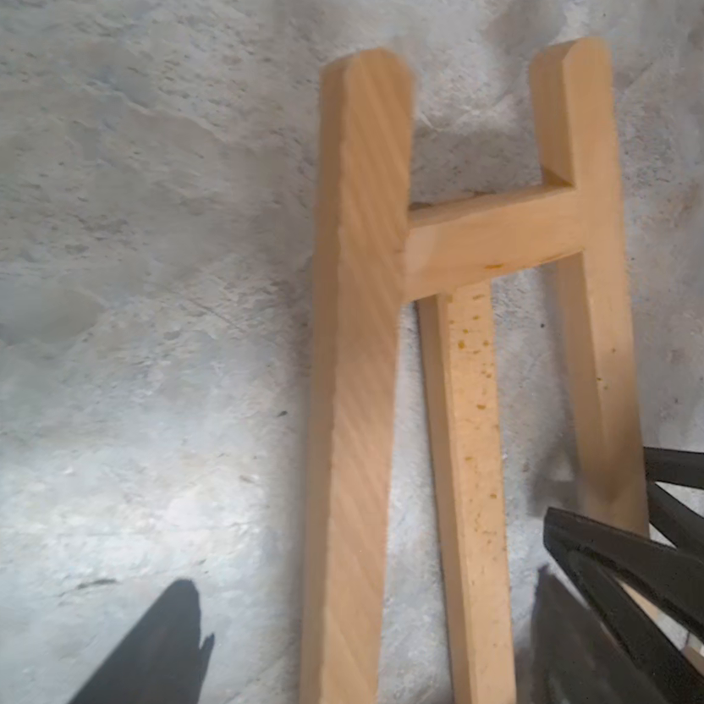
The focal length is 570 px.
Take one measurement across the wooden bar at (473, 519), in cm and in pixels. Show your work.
True size ≈ 2.2 cm
Edge pixels: (438, 522), (504, 517)
Size in pixels = √((504 - 438)² + (522 - 517)²) = 66 px
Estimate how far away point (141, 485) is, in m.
0.146
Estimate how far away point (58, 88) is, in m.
0.127
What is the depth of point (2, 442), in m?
0.131
